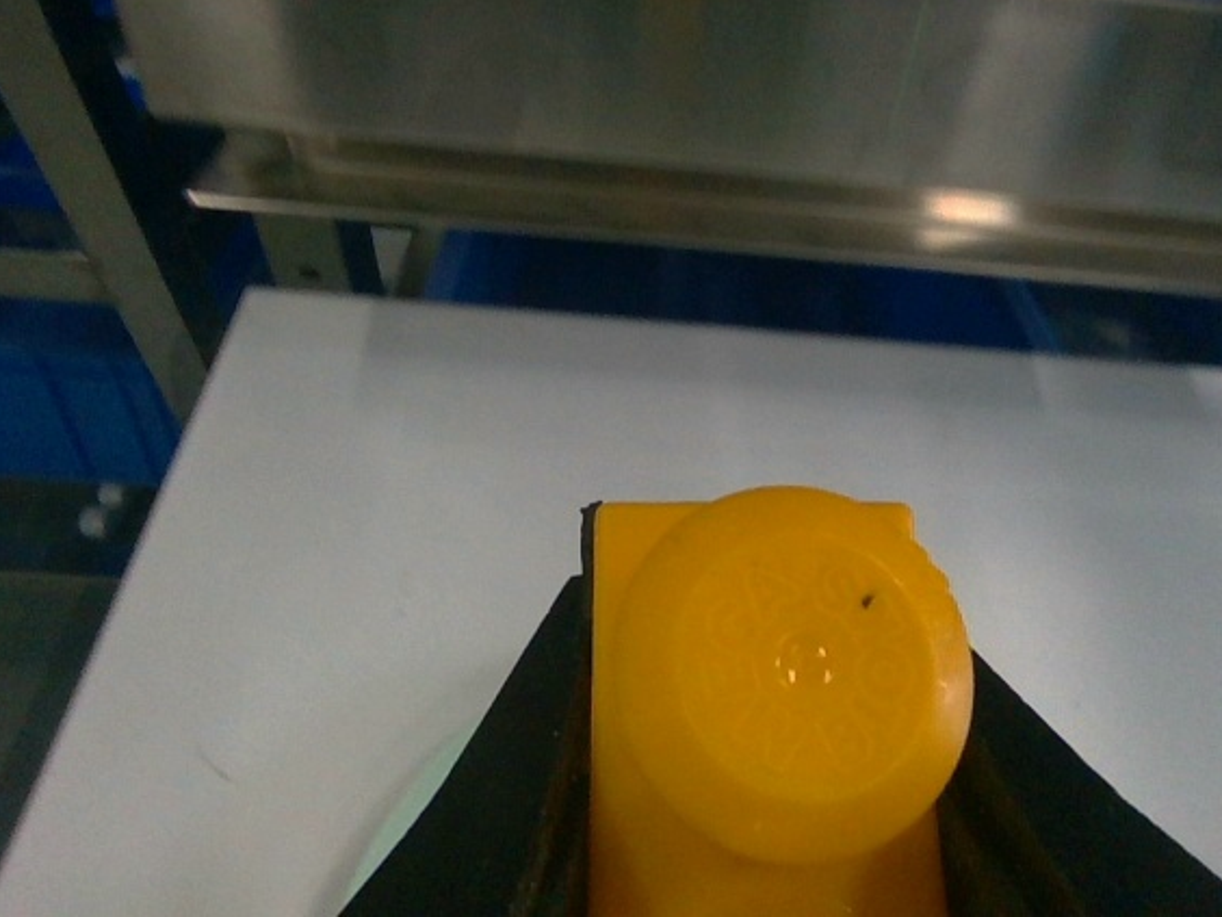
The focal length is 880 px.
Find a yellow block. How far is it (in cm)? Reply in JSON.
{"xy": [785, 679], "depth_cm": 6.5}
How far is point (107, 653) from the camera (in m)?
0.286
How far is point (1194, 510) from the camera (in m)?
0.365
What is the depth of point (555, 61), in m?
0.259
